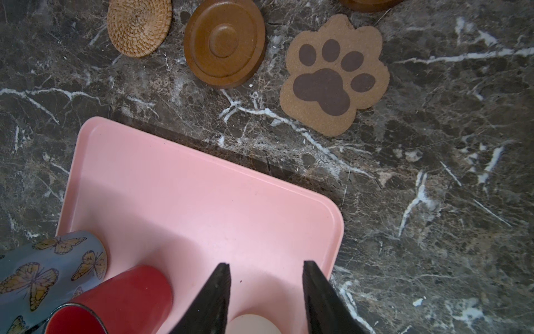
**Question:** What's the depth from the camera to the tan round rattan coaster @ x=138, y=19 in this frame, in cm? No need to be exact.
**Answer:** Estimated at 26 centimetres.

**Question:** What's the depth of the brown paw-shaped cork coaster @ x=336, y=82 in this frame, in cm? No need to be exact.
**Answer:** Estimated at 21 centimetres.

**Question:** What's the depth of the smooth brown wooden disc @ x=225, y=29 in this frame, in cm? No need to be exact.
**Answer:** Estimated at 24 centimetres.

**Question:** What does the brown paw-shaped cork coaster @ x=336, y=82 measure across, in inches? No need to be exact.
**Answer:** roughly 5 inches

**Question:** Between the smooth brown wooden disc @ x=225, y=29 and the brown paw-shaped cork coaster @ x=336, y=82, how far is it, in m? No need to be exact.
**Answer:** About 0.15 metres.

